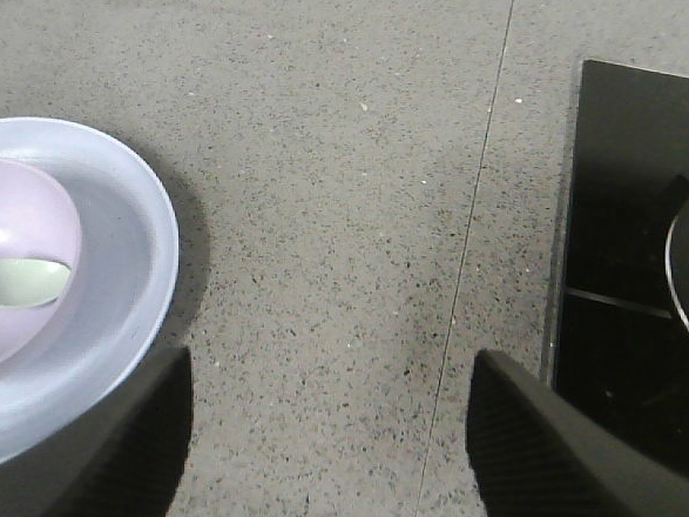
Operator: What is the depth value of the point at 574,463? A rough figure will do. Say it as you would aloud.
Robot: Eight centimetres.
Operator: Estimate how far from the lens the black hob at 634,242 is. A rough figure will do. Say it as you would aloud.
Robot: Thirty-seven centimetres.
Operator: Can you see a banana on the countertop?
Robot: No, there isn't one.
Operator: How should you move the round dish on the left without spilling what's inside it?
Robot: Keep it level and move slowly.
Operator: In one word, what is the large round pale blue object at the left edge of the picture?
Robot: Bowl
Operator: How far apart, point to point, are the black hob at 634,242 and the point at 160,434? A rough figure will do. Say it as you would aloud.
Robot: Thirty-five centimetres.
